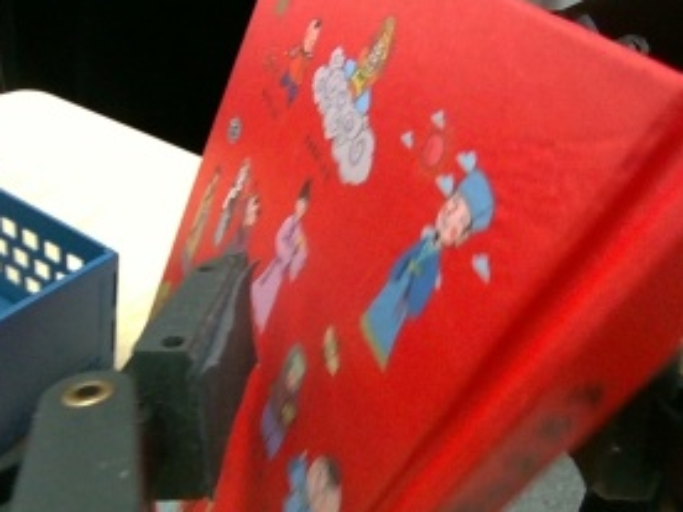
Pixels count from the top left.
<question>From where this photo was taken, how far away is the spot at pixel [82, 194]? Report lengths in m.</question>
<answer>0.483 m</answer>
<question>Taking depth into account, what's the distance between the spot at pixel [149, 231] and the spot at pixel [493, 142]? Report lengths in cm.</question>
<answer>44.2 cm</answer>
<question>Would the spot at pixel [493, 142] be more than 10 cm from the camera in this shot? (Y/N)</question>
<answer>N</answer>
